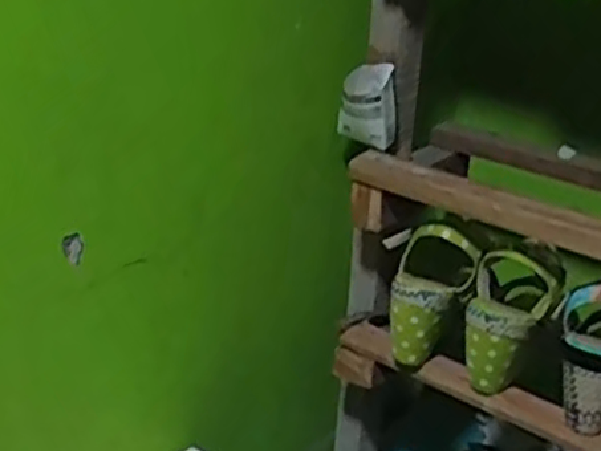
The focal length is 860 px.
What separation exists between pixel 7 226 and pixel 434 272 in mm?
430

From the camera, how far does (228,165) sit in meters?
0.85

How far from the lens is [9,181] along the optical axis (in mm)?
648

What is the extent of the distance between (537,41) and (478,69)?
0.512ft

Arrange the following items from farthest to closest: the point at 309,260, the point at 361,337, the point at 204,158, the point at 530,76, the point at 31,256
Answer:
the point at 530,76, the point at 309,260, the point at 361,337, the point at 204,158, the point at 31,256

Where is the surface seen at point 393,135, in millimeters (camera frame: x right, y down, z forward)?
(98, -94, 904)

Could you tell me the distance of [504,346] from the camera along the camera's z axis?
80.1 centimetres

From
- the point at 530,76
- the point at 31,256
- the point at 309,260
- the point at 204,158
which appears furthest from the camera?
the point at 530,76

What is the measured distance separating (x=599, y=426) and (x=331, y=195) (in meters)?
0.39

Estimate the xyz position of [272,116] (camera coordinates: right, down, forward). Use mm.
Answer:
(-28, -112, 883)

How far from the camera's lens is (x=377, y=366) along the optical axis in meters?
0.93

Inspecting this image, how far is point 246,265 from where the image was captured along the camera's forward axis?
92.0cm

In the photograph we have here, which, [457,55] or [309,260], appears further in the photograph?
[457,55]

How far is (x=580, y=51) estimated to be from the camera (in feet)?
3.80

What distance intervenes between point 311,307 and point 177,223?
0.924 ft

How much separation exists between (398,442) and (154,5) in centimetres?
70.2

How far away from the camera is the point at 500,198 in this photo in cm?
77.6

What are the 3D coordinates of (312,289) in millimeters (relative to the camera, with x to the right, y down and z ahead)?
(14, 77, 1026)

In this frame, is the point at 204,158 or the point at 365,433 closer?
the point at 204,158

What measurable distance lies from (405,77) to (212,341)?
0.35 meters

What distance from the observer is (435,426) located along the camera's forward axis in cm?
117.9

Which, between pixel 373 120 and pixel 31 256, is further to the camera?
pixel 373 120

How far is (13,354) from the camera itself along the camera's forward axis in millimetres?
707
